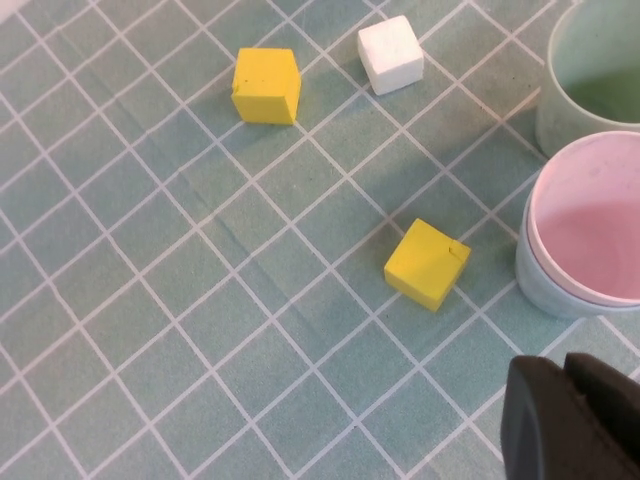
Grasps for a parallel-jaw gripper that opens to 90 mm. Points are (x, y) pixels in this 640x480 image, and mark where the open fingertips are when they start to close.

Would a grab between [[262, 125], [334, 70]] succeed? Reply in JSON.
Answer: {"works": false, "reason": "slips"}

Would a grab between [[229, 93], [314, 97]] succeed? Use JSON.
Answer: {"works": true}

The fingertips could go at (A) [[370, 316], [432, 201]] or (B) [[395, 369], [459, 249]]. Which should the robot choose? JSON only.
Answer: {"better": "A", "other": "blocked"}

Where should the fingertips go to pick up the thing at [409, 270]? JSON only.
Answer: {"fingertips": [[384, 327], [451, 208]]}

